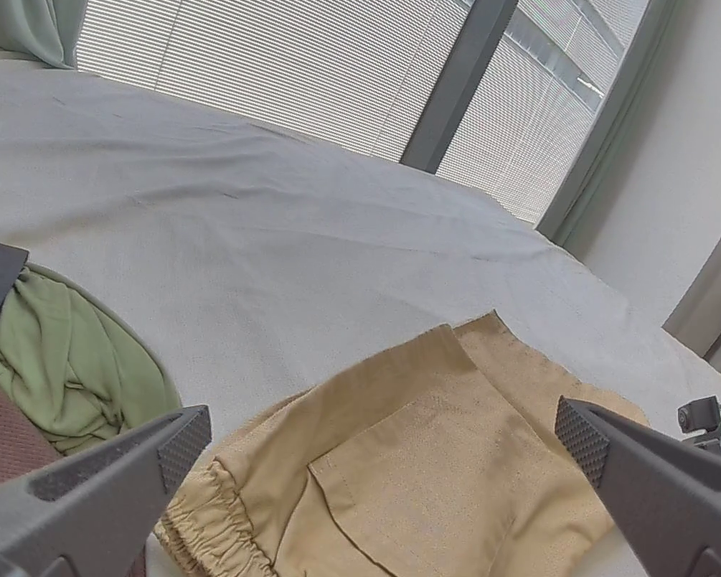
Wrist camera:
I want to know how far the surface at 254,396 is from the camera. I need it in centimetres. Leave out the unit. 26.6
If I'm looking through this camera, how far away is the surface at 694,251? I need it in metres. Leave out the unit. 1.420
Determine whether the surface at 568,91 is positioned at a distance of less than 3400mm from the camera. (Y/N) Y.
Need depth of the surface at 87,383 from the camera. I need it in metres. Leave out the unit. 0.183
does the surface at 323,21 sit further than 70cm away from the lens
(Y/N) Y.
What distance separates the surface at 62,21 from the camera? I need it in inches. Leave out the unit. 24.3
